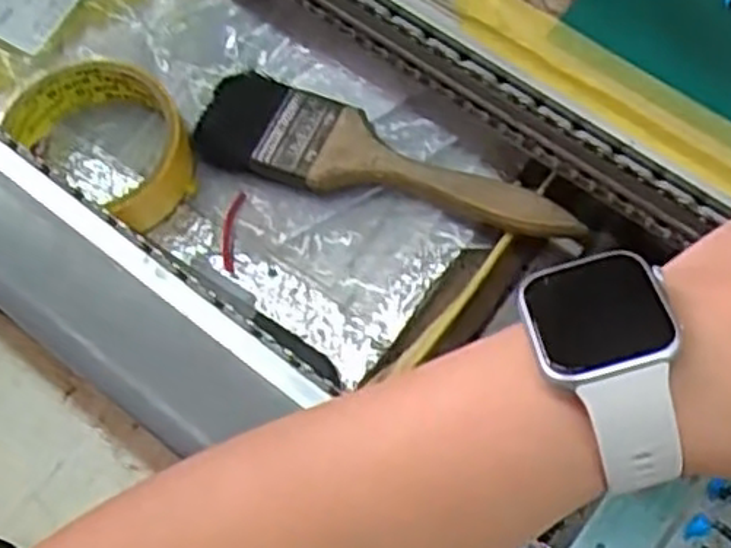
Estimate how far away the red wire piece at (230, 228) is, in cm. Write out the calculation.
Opposite edges: (240, 191), (226, 270)
Physical span across the line of sight ≈ 4.0 cm
Span in pixels = √((240 - 226)² + (270 - 191)²) = 80 px
Focal length ≈ 910 px
Distance from the camera = focal length · physical span / span in pixels = 910 · 4.0 / 80 = 45.5 cm
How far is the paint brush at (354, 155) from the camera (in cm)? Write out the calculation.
Opposite edges: (205, 110), (586, 235)
Physical span across the line of sight ≈ 19.5 cm
Span in pixels = √((586 - 205)² + (235 - 110)²) = 401 px
Distance from the camera = focal length · physical span / span in pixels = 910 · 19.5 / 401 = 44.3 cm
